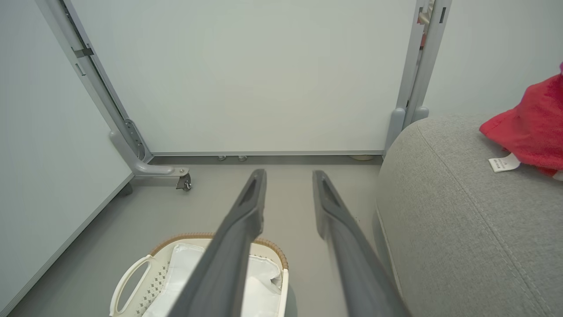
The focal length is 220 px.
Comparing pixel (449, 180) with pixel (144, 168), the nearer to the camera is pixel (449, 180).
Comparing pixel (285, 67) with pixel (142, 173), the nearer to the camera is pixel (285, 67).
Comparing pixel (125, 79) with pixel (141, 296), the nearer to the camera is pixel (141, 296).
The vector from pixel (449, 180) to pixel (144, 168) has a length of 94 centimetres.
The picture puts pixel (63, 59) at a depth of 58 centimetres.
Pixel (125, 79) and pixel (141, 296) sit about 73 centimetres from each other.
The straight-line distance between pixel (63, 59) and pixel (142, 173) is 42 centimetres.
